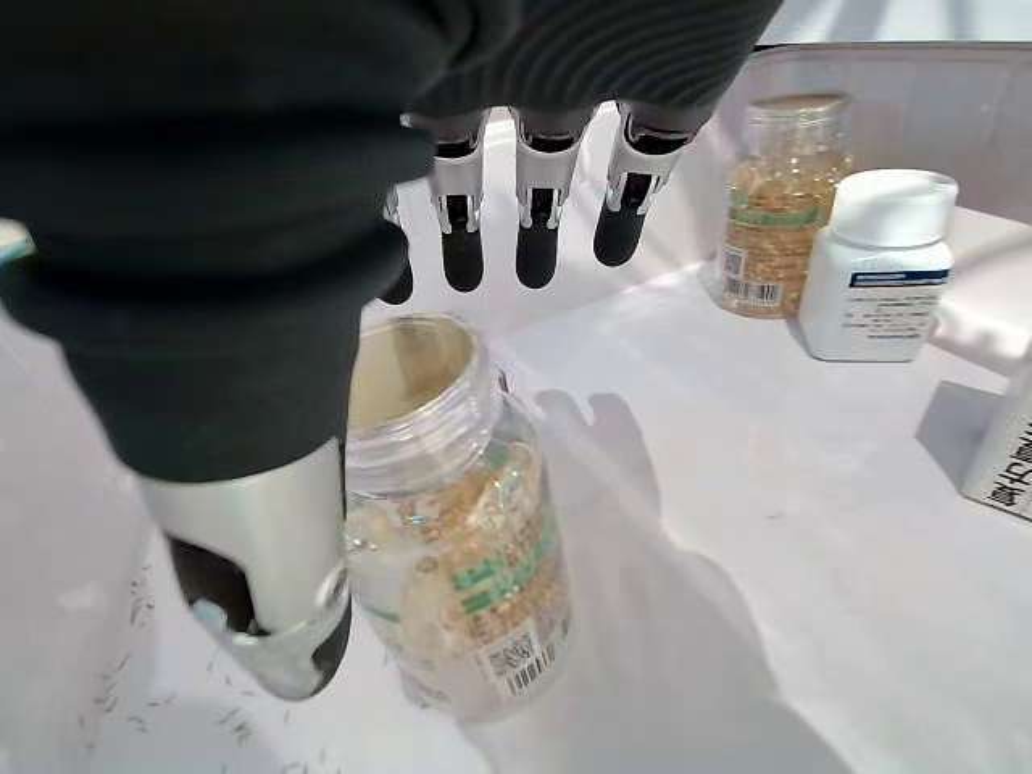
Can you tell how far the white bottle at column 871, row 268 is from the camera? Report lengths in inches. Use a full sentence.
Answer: From where the picture was taken, the white bottle at column 871, row 268 is about 7.4 inches away.
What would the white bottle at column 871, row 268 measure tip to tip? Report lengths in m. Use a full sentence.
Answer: The actual length of the white bottle at column 871, row 268 is close to 0.074 meters.
